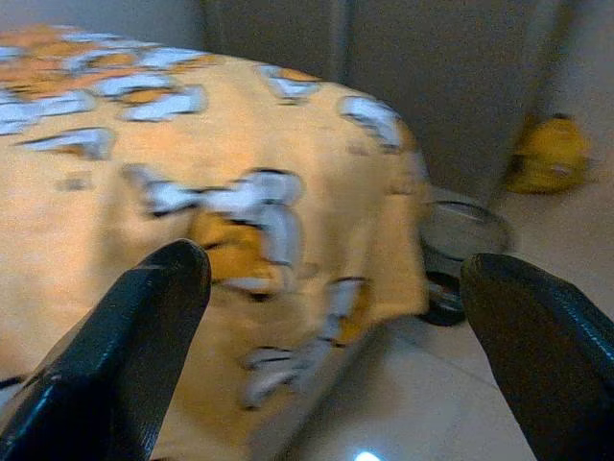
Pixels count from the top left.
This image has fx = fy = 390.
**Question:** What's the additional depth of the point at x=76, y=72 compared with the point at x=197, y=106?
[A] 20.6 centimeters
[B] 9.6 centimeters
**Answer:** [A]

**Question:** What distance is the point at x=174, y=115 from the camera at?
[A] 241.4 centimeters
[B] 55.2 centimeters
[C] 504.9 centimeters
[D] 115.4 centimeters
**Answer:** [B]

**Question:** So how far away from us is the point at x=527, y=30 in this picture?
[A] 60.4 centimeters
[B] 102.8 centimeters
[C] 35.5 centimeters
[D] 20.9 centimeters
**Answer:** [B]

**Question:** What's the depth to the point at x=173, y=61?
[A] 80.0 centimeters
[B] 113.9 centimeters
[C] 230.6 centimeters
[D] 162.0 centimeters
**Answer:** [A]

